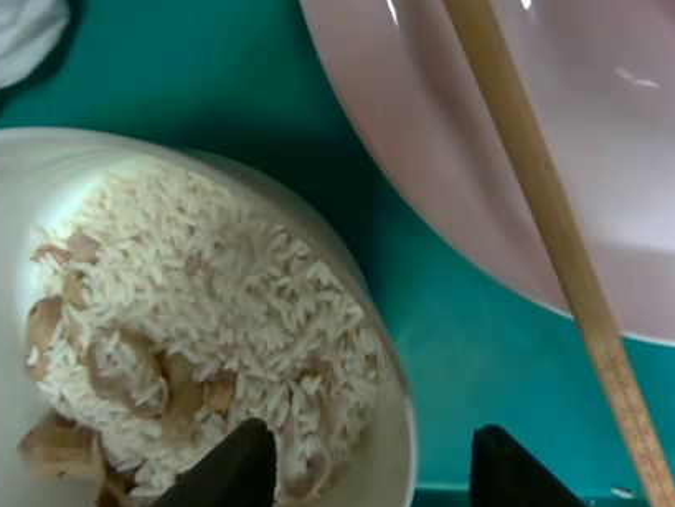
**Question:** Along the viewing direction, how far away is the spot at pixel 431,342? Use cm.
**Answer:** 14.2 centimetres

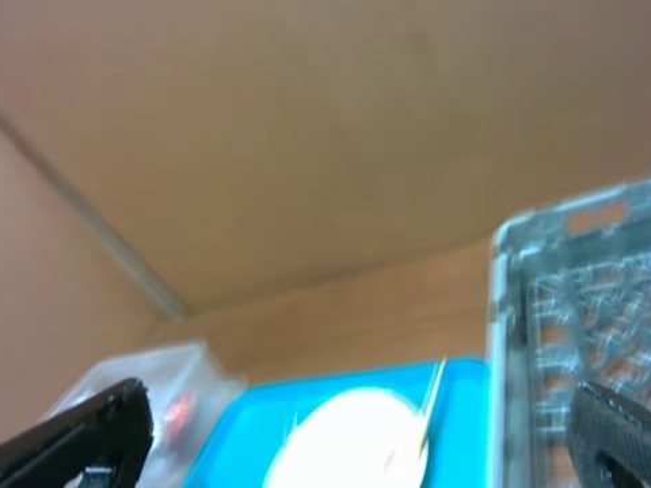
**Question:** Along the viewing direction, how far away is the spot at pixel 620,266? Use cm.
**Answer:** 45.7 centimetres

